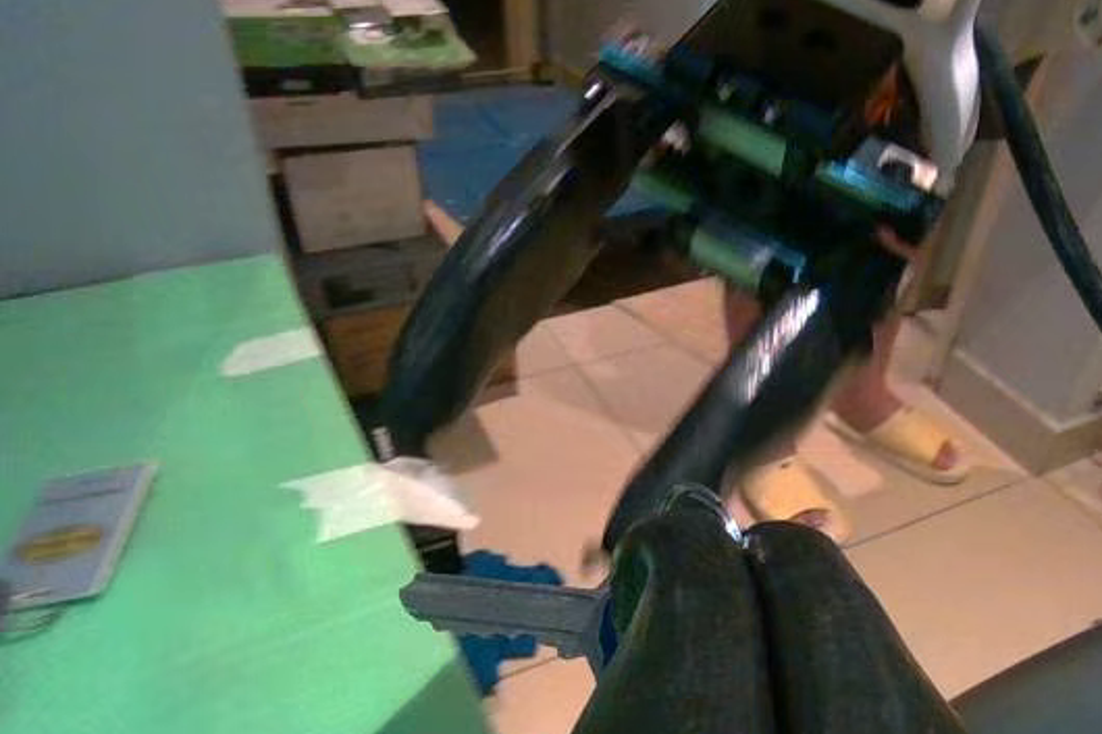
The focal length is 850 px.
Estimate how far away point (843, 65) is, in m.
0.161
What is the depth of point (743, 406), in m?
0.147
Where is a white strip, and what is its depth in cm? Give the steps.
Pixel: (294, 346)
Opposite edges: (223, 363), (316, 341)
Span in pixels = √((316 - 223)² + (363 - 341)²) = 96 px
Physical span ≈ 5.0 cm
Depth = focal length · physical span / span in pixels = 850 · 5.0 / 96 = 44.3 cm
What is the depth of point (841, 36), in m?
0.160
